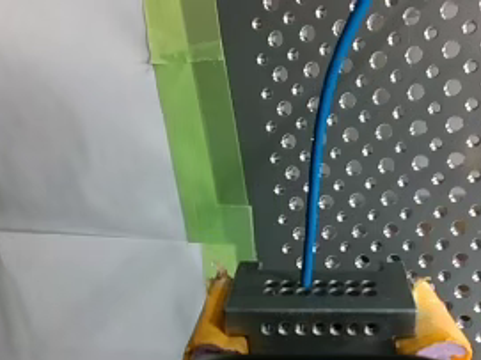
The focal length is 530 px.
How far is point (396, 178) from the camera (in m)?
0.320
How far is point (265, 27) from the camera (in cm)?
31.9
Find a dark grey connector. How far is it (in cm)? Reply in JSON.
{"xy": [320, 300], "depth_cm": 11.6}
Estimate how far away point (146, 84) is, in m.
0.352
